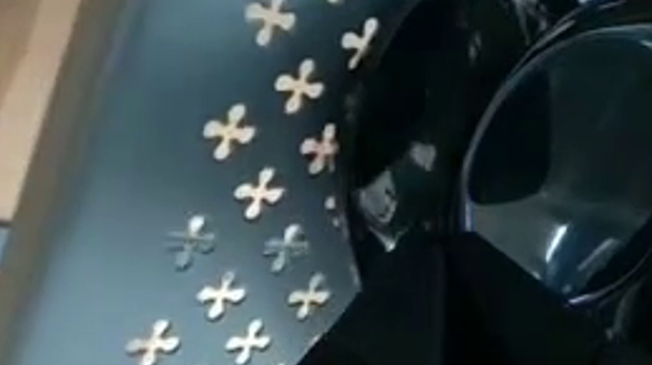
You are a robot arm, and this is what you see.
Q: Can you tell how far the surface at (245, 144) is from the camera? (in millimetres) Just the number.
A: 110
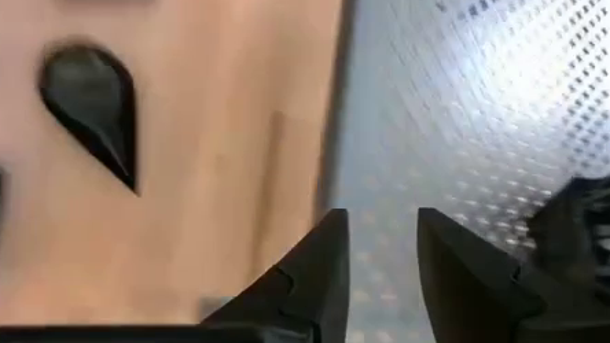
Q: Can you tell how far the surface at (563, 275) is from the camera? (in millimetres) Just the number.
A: 226
